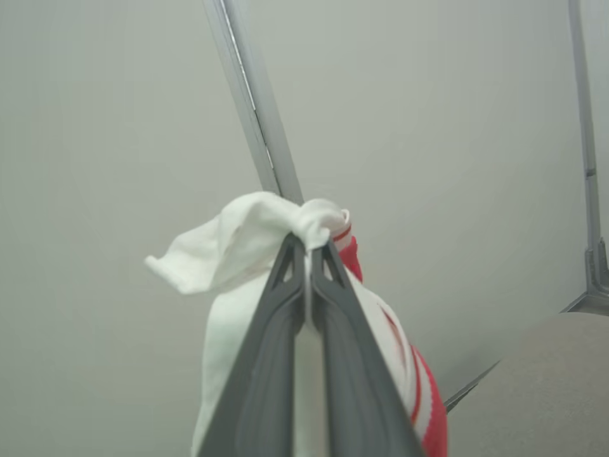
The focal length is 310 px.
Give the 3D distance separating point [347, 117] and point [528, 404]. Roughly is fine. Answer in a sentence.
=> The straight-line distance between point [347, 117] and point [528, 404] is 55cm.
I'm wondering how far point [65, 216] is from point [140, 151]. Roughly is fine. Answer in a sentence.
=> Taking depth into account, point [140, 151] and point [65, 216] are 14cm apart.
Is point [573, 341] more than 40cm from where the picture was taken?
=> yep
Has point [450, 75] got more than 120cm of space between it and the camera?
=> nope
Along the viewing direction, how far away is point [347, 117]? Roughly is fine. Answer in a sentence.
=> As far as I can tell, point [347, 117] is 55cm from the camera.
camera to point [65, 216] distance pls
Roughly is fine. Answer in a sentence.
=> Point [65, 216] appears at a camera distance of 44cm.
how far apart point [155, 96] and point [573, 341]
Roughly is fine. Answer in a sentence.
=> The estimated distance from point [573, 341] to point [155, 96] is 83cm.
